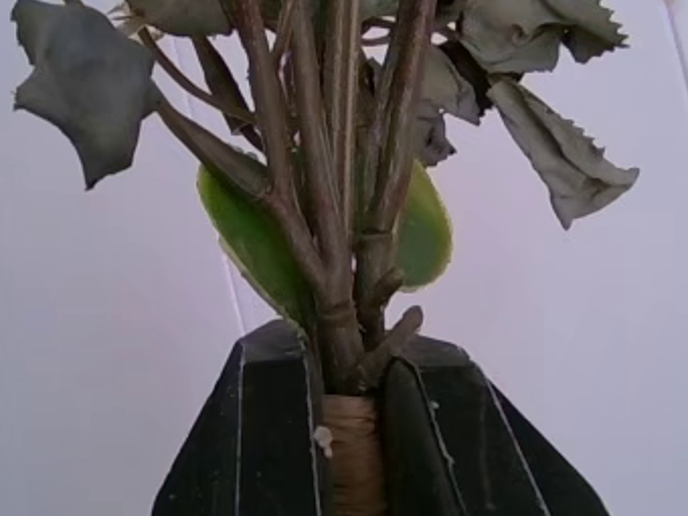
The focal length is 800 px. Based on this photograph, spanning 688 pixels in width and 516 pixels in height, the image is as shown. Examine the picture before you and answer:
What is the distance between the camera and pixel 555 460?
73mm

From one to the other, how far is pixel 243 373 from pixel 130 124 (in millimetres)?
39

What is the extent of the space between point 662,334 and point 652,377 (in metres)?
0.03

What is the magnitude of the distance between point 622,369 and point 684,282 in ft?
0.25

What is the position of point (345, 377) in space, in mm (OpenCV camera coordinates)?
(0, 14, 97)

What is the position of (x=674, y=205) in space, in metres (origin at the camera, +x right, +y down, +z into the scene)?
(0.231, -0.037, 0.581)

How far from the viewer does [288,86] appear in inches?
4.02

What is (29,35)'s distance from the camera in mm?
98

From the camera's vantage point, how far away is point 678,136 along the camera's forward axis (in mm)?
575

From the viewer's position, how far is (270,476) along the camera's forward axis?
67 mm

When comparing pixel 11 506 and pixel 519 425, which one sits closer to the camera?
pixel 519 425

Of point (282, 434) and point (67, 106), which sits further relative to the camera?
point (67, 106)

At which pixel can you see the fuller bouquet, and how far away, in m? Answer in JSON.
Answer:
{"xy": [326, 94], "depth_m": 0.101}

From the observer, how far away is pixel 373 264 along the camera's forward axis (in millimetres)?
103

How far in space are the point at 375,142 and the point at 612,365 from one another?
0.54 m

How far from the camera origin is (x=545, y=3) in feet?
0.39

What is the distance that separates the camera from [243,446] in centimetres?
7.0
